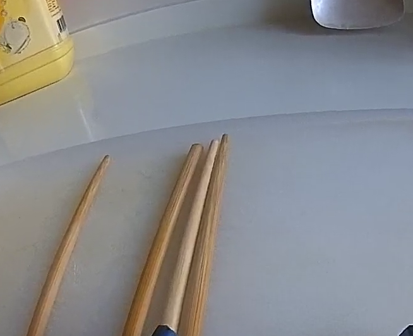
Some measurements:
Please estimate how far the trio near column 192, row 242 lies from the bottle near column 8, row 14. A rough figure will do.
~37cm
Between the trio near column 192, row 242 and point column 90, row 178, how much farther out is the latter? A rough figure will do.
~7cm
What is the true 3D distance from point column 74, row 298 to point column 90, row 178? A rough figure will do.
~9cm
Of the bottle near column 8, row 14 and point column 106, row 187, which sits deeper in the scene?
The bottle near column 8, row 14
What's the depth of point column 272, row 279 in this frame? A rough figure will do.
~14cm
